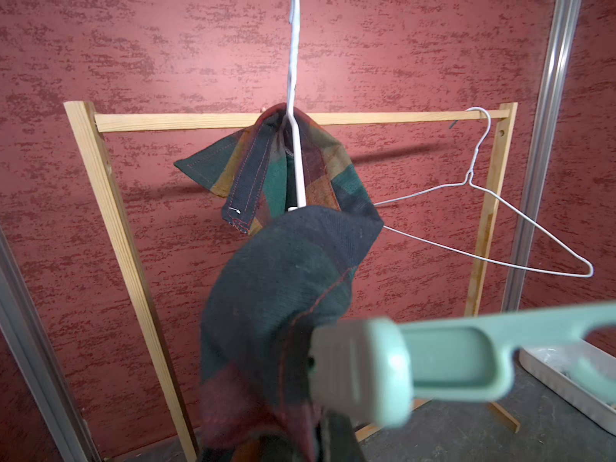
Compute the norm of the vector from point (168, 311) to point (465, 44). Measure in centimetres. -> It's about 82.6 centimetres.
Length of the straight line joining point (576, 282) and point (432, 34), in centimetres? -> Around 72.0 centimetres, point to point.
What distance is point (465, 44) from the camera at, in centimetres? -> It's about 56.7 centimetres away.
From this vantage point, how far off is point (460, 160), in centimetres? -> I'd estimate 65.0 centimetres.
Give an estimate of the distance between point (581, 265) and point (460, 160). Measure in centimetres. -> About 43.0 centimetres apart.
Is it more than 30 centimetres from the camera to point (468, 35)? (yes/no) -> yes
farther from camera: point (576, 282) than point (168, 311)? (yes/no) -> yes
